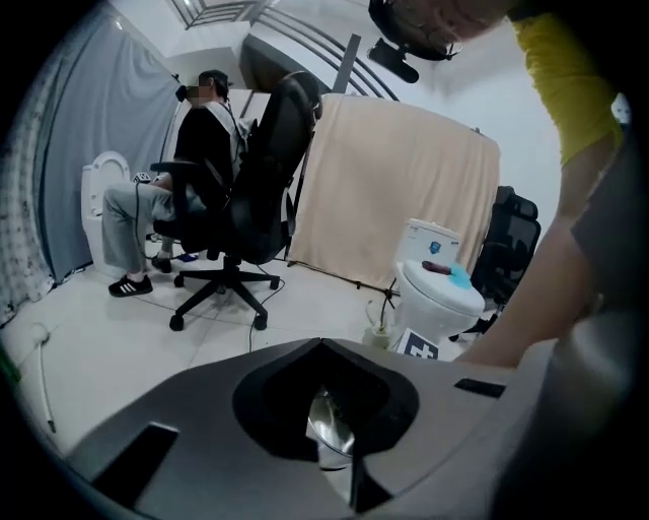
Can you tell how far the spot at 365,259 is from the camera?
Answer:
1.303 m
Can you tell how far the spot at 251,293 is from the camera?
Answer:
0.922 m
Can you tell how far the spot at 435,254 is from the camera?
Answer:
0.747 m
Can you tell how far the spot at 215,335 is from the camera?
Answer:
0.546 m
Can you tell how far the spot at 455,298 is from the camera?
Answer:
0.402 m
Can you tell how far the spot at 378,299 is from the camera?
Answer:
1.185 m
